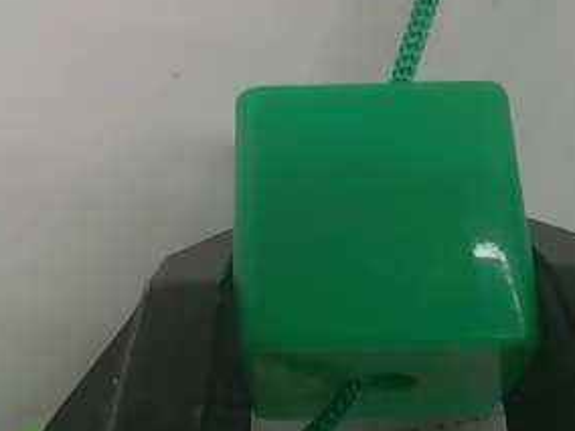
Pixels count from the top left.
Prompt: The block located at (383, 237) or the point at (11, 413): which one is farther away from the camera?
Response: the point at (11, 413)

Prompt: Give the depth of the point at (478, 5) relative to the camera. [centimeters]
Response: 11.1 cm

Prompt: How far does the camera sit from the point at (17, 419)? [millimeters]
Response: 107 mm

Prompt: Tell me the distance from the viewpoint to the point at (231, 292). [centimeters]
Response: 7.8 cm

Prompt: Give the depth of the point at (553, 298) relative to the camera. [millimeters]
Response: 73 mm

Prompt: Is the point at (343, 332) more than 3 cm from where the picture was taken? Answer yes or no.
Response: yes

